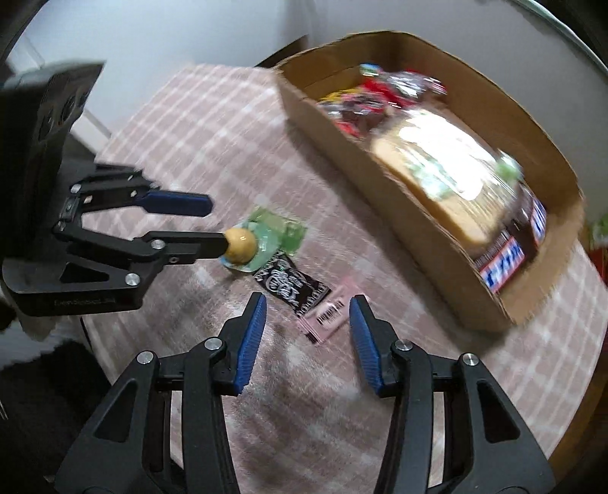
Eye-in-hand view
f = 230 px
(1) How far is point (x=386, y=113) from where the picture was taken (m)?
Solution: 0.159 meters
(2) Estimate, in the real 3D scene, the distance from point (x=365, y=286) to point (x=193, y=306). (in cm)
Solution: 13.1 centimeters
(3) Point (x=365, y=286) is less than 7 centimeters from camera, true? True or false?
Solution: false
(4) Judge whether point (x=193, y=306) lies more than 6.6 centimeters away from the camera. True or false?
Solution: true
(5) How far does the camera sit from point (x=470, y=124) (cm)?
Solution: 17.6 centimeters
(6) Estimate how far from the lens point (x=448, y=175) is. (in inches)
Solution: 5.1 inches
